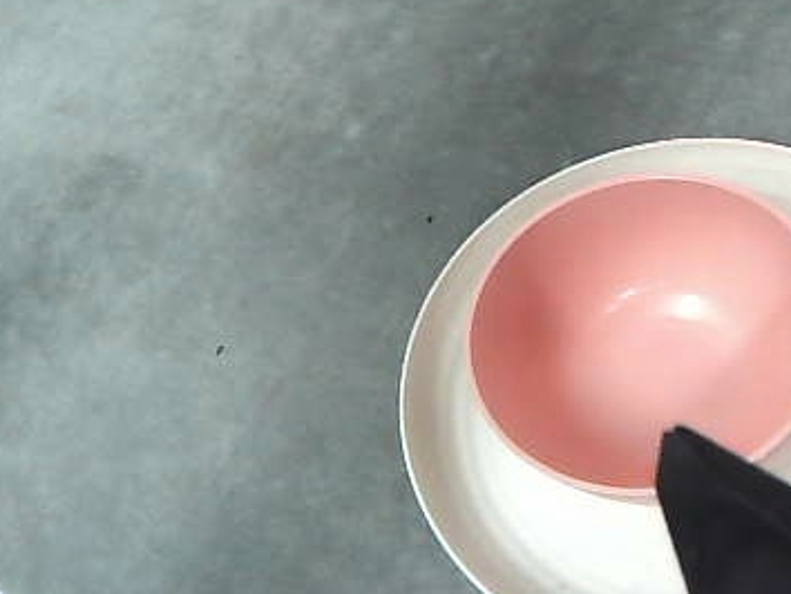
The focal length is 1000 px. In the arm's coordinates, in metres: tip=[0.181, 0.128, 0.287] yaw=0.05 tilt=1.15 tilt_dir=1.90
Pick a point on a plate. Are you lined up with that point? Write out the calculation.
Plate: at (539, 561)
Spot straight below the gripper: below the picture
Offset right in the picture ≈ -0.046 m
Offset up in the picture ≈ 0.085 m
Picture right, in the arm's axes = (cos(yaw), sin(yaw)) = (cos(0.05), sin(0.05)) = (0.999, 0.050)
Picture up, in the arm's axes = (-sin(yaw), cos(yaw)) = (-0.050, 0.999)
Move = offset right · picture right + offset up · picture up = -0.046 · (0.999, 0.050) + 0.085 · (-0.050, 0.999) = (-0.050, 0.083) m
Goal = tip + move = (0.181, 0.128) + (-0.050, 0.083) = (0.131, 0.211) m
Length of the move = √((-0.050)² + 0.083²) = 0.097 m
Lined up (within 0.02 m)? 0.097 ≥ 0.02, so no
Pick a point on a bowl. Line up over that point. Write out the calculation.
Bowl: at (651, 331)
Spot straight below the gripper: below the picture
Offset right in the picture ≈ 0.012 m
Offset up in the picture ≈ 0.166 m
Picture right, in the arm's axes = (cos(yaw), sin(yaw)) = (cos(0.05), sin(0.05)) = (0.999, 0.050)
Picture up, in the arm's axes = (-sin(yaw), cos(yaw)) = (-0.050, 0.999)
Move = offset right · picture right + offset up · picture up = 0.012 · (0.999, 0.050) + 0.166 · (-0.050, 0.999) = (0.004, 0.166) m
Goal = tip + move = (0.181, 0.128) + (0.004, 0.166) = (0.185, 0.294) m
Length of the move = √(0.004² + 0.166²) = 0.166 m
Lined up before moving (within 0.02 m)? 0.166 ≥ 0.02, so no
